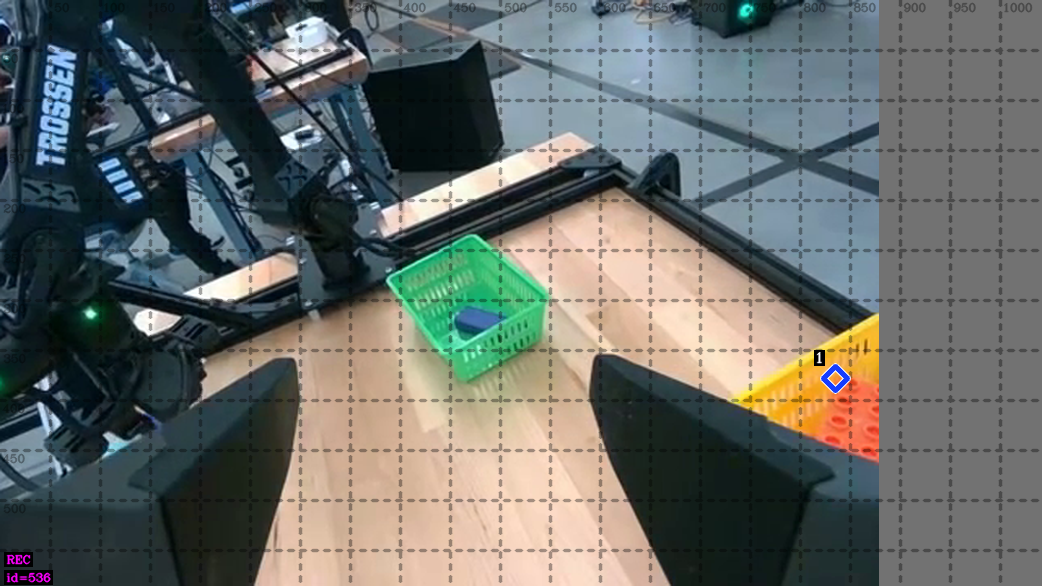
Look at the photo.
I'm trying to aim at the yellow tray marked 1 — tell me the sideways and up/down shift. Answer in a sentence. Lining up the fingers on the yellow tray marked 1 means moving them 11.2 in right and 4.9 in down.
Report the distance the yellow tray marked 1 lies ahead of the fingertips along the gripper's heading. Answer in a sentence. Depth-wise, along the approach, the yellow tray marked 1 lies in front of the fingers by 8.3 in.
